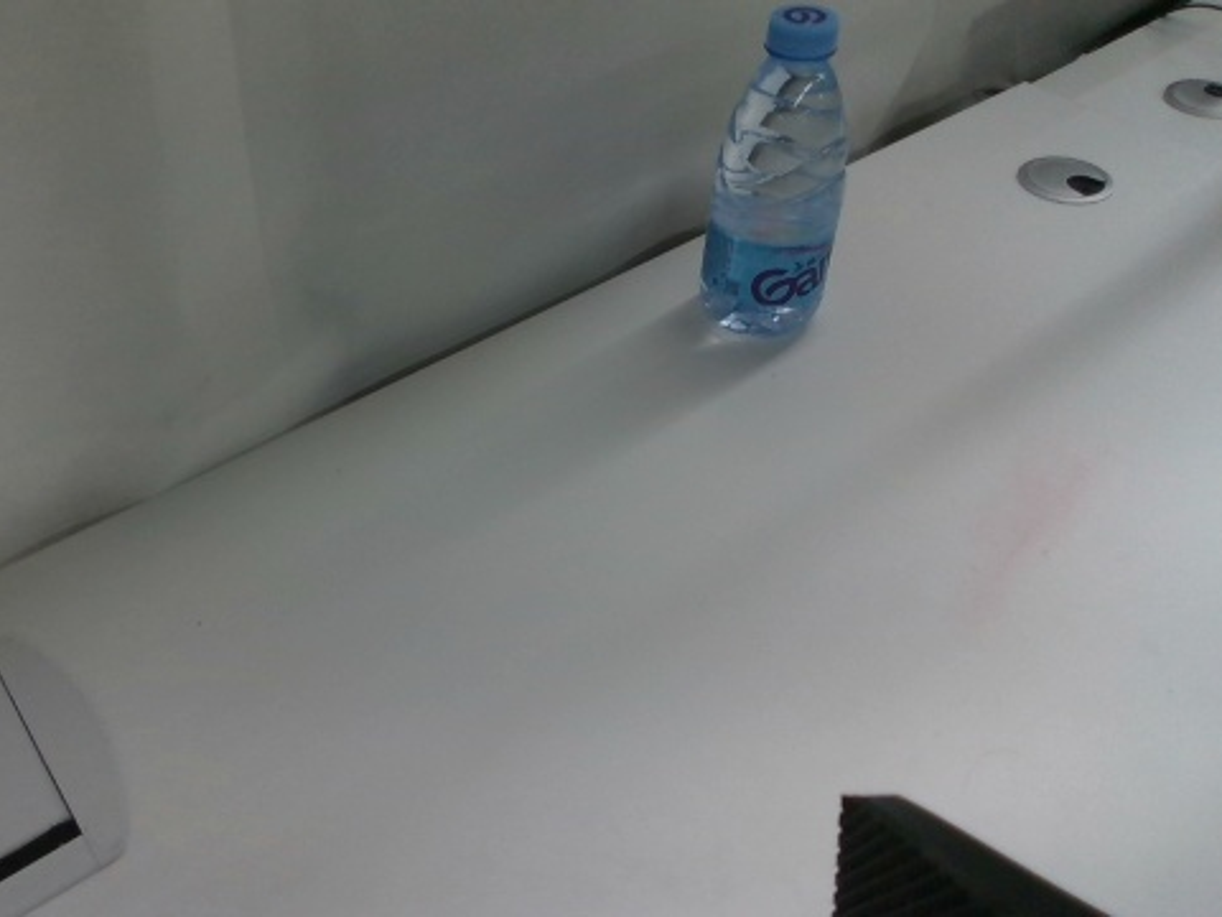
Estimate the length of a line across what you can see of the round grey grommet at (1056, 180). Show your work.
Actual span: about 5.4 cm
Edges: (1019, 180), (1111, 180)
Span in pixels = 1111 - 1019 = 92 px
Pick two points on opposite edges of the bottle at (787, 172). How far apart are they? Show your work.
Actual span: about 6.1 cm
Edges: (720, 163), (843, 181)
Span in pixels = sqrt((843 - 720)^2 + (181 - 163)^2) = 124 px
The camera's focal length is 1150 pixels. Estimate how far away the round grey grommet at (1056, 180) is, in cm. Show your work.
Distance = focal length * actual span / span in pixels = 1150 * 5.4 / 92 = 67.5 cm
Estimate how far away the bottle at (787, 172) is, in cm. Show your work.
Distance = focal length * actual span / span in pixels = 1150 * 6.1 / 124 = 56.6 cm
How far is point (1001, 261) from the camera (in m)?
0.652
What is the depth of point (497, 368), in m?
0.618
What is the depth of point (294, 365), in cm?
57.9
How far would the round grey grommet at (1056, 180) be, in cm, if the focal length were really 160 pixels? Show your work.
Distance = focal length * actual span / span in pixels = 160 * 5.4 / 92 = 9.4 cm
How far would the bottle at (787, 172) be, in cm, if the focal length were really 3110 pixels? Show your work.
Distance = focal length * actual span / span in pixels = 3110 * 6.1 / 124 = 153.0 cm
